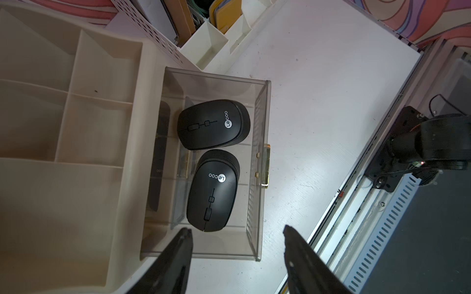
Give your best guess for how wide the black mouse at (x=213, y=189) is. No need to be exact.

60 mm

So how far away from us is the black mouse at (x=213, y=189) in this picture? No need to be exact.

214 mm

